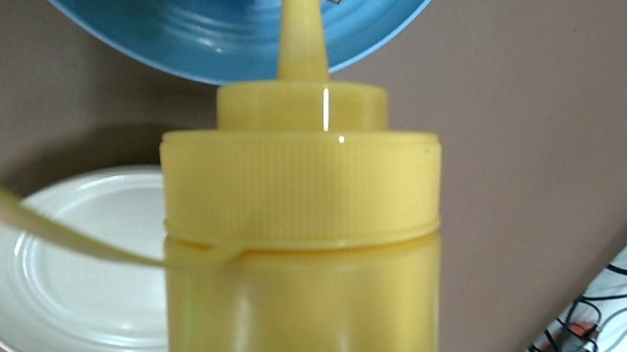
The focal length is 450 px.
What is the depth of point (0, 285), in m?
0.256
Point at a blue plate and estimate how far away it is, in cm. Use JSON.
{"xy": [208, 29], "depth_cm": 20.6}
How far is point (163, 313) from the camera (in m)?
0.328
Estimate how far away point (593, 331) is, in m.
0.590
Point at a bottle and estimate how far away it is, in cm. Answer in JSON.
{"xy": [306, 320], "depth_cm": 7.0}
